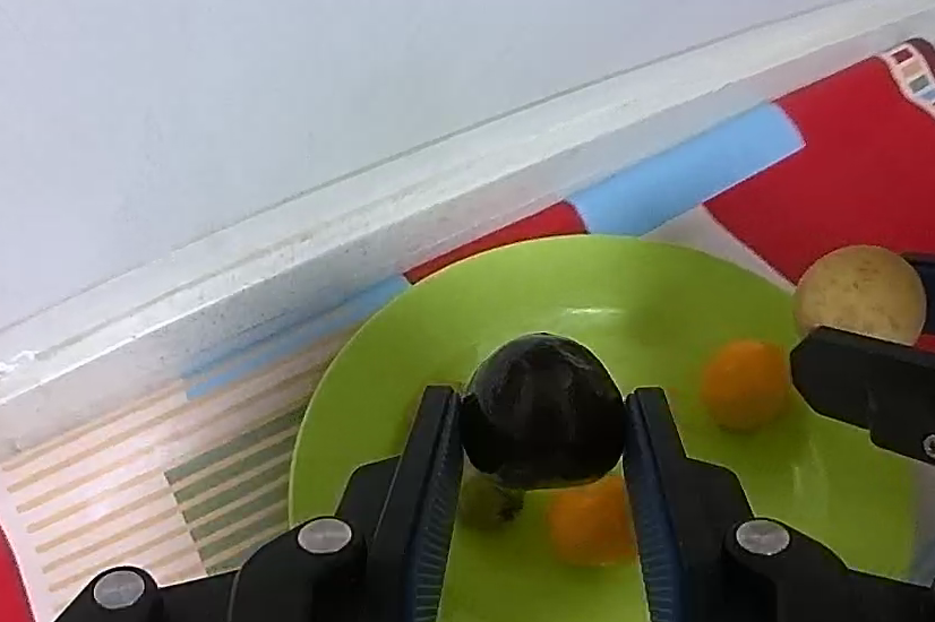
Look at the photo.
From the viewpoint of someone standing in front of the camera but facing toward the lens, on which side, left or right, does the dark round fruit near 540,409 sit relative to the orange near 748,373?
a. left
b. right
b.
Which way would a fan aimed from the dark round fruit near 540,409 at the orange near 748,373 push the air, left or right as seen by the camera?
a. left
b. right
b.
